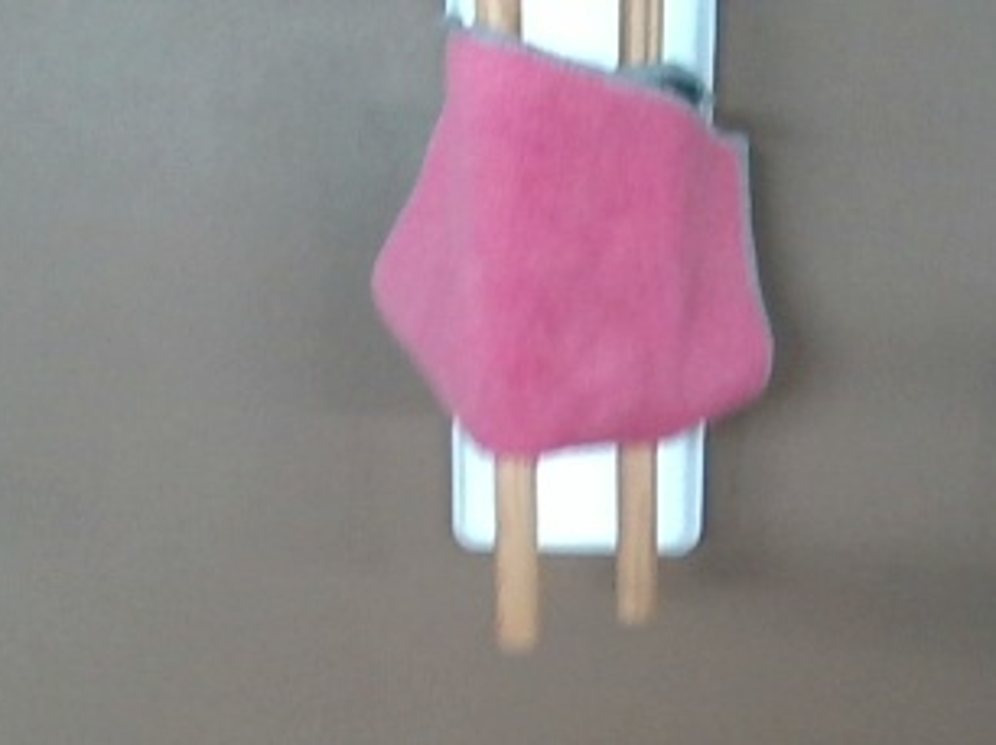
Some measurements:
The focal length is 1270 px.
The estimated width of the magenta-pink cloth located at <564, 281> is 5.4 in.
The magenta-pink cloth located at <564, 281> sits 15.9 in from the camera.
